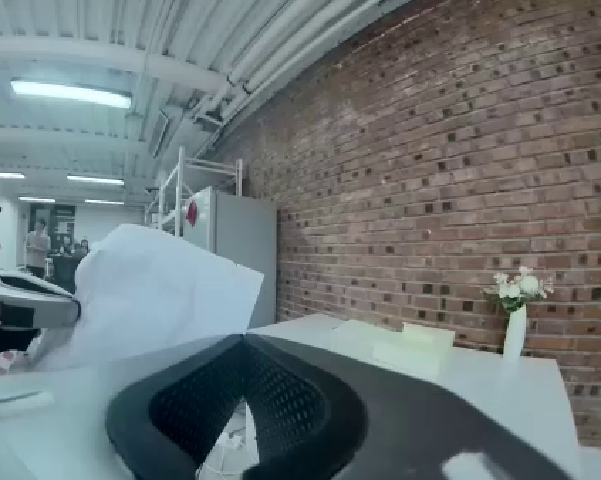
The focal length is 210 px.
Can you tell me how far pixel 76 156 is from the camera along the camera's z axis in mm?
2503

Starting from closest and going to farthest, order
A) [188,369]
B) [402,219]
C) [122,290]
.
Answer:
[188,369], [122,290], [402,219]

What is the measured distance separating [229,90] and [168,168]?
2.23 metres

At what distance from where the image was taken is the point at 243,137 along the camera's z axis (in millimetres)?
2092

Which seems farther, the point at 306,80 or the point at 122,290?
the point at 306,80

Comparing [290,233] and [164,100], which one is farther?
[164,100]

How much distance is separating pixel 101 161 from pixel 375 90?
15.273 ft

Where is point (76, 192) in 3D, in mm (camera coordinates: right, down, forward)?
(-4637, -1017, 2914)

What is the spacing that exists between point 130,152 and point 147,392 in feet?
13.48

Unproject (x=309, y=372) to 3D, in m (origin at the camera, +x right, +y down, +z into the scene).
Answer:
(0.004, 0.045, 0.069)

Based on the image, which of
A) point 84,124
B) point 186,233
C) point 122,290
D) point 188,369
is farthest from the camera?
point 84,124

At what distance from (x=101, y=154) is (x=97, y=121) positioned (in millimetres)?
1098

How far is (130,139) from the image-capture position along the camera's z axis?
2.53 meters

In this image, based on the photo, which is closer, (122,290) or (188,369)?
(188,369)

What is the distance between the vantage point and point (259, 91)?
5.155 ft

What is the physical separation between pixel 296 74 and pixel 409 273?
1.68 metres

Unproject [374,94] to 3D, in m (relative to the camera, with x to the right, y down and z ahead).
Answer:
(0.456, -0.817, 1.102)

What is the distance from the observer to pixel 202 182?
2.00 m

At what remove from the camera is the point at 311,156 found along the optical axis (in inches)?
56.70

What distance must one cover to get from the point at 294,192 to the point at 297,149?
32.1cm

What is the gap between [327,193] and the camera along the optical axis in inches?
53.26

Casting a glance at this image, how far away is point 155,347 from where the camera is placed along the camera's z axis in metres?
0.17

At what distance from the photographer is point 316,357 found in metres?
0.08
